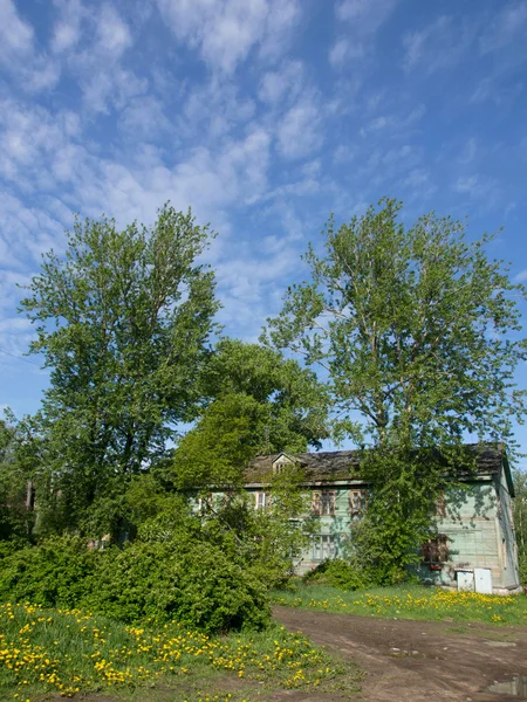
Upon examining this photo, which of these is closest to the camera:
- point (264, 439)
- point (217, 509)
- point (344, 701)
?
point (344, 701)

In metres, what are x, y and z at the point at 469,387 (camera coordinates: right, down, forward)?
(10.74, 1.93, 27.86)

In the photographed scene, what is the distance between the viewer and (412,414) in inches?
1061

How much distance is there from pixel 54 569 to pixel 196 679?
5.28 metres

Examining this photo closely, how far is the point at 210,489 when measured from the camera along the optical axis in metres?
25.1

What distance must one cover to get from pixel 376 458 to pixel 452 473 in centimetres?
494

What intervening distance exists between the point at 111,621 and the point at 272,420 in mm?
37707

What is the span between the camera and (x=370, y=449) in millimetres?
28281

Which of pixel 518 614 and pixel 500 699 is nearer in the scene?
pixel 500 699

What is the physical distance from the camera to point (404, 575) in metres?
25.9

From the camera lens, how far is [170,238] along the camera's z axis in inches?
1331

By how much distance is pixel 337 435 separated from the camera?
27641 mm

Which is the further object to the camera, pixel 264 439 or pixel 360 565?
pixel 264 439

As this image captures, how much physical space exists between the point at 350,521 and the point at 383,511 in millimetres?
4678

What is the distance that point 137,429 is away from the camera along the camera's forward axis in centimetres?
3170

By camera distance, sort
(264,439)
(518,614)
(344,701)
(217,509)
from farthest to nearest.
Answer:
1. (264,439)
2. (217,509)
3. (518,614)
4. (344,701)

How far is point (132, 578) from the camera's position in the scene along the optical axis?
11109 millimetres

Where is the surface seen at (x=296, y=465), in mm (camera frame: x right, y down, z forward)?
(1758, 6014, 28078)

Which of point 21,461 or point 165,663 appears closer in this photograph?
point 165,663

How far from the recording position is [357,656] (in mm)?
10312

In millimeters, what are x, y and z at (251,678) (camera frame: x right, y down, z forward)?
(-189, 5023, 8180)

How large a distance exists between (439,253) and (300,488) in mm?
15057

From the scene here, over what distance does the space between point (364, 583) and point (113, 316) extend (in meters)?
20.1
